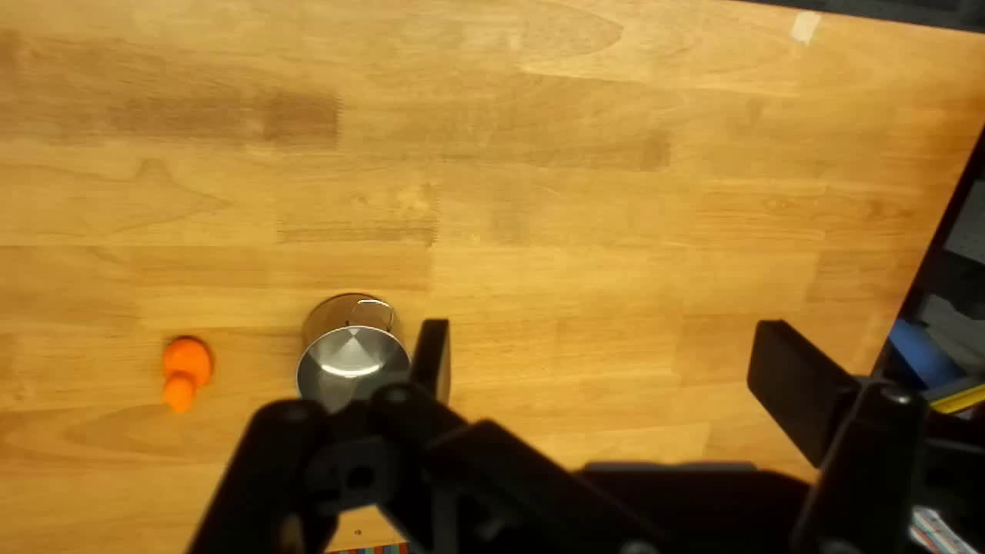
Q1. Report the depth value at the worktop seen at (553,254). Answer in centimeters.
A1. 53.6

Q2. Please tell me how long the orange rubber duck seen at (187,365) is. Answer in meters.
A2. 0.064

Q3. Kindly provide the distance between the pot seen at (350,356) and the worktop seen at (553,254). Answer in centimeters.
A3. 21.1

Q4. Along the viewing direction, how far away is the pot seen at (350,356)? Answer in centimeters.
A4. 51.7

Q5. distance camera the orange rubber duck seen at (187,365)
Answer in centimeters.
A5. 46.8

